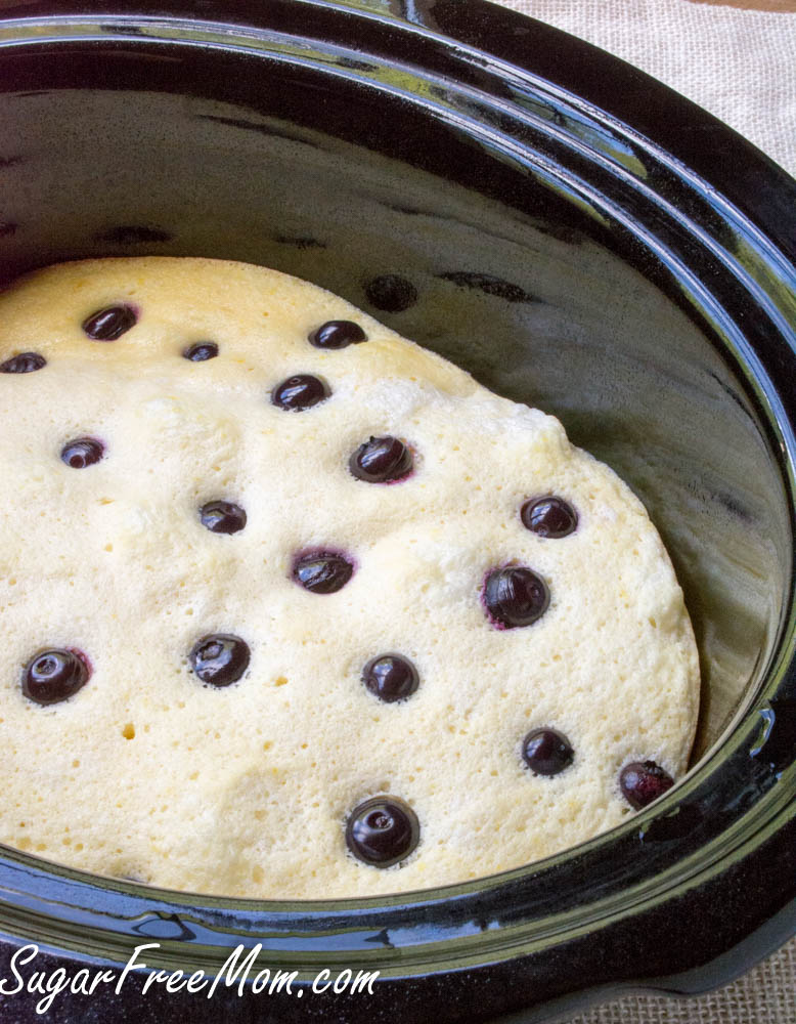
1. Camera distance of the blueberry at (382, 830)? Give it in cm. Round it. Number only.
32
2. The spot at (196, 148) to the blueberry at (382, 830), how far? Give it in cm. Round it. Number only.
17
3. Depth of the spot at (412, 539) from the viewer? Give it in cm. Round it. Number only.
36
4. Depth of the spot at (196, 148) from the viewer? Give it in cm. Round it. Number only.
38
5. Looking at this photo, what's the depth of the spot at (342, 445)? Give it in cm. Round it. Number only.
37
6. Roughly how far is the spot at (412, 539) from the spot at (342, 445) in the actual scene? Give it in cm. Round it. Number only.
3
